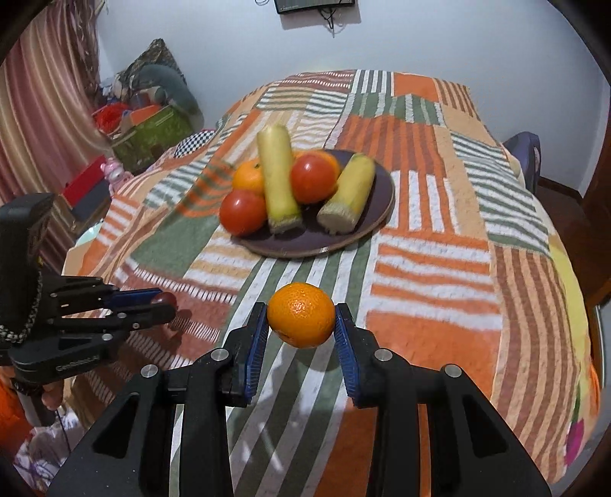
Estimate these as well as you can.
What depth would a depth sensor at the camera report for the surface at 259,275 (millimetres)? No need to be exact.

211 millimetres

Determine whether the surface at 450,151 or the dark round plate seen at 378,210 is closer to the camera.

the dark round plate seen at 378,210

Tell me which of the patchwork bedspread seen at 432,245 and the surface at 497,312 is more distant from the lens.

the patchwork bedspread seen at 432,245

